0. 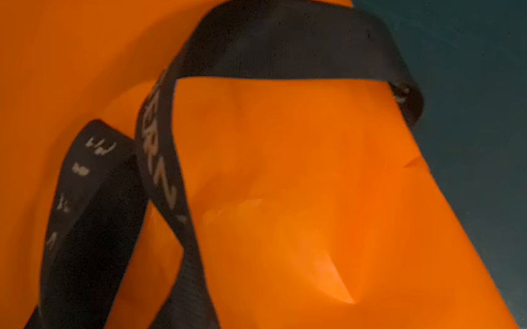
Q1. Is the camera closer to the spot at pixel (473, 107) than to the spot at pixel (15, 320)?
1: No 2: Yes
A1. 1: No

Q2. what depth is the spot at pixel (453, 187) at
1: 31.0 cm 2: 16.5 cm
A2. 2: 16.5 cm

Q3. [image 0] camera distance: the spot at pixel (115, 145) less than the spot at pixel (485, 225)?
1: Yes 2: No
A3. 1: Yes

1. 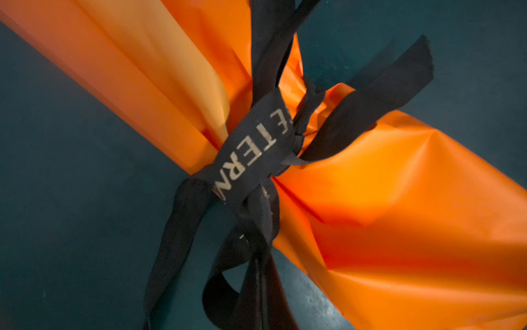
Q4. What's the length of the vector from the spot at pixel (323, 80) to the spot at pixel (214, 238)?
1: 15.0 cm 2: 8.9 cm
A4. 1: 15.0 cm

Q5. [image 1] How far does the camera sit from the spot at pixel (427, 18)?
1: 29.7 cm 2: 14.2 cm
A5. 2: 14.2 cm

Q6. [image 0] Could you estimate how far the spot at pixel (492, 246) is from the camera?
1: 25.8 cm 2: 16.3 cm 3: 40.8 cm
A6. 2: 16.3 cm

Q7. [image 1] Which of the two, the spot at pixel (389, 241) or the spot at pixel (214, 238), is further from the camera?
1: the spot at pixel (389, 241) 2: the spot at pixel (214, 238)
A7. 2: the spot at pixel (214, 238)

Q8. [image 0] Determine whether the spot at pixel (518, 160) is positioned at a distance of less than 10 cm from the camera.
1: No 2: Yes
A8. 1: No

